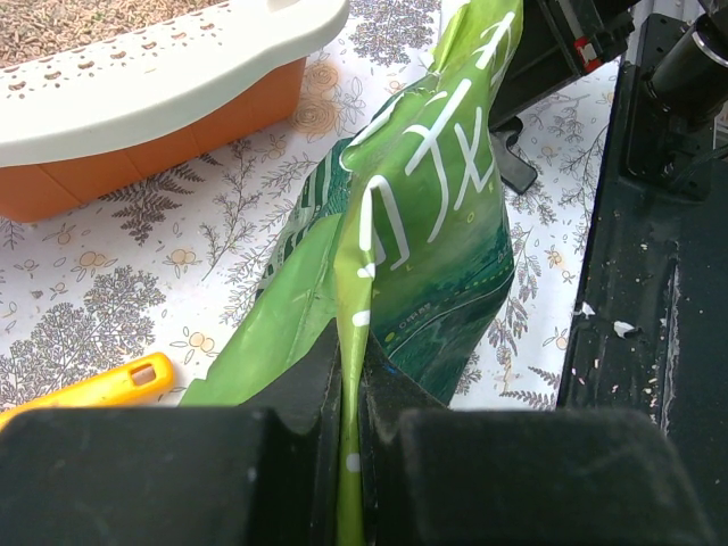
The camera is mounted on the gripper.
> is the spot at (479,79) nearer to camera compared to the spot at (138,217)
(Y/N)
Y
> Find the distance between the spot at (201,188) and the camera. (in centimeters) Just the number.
32.6
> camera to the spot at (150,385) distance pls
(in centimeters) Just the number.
25.1
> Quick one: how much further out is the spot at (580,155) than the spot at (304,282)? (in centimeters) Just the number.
20.4
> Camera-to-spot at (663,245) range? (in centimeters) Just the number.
33.9
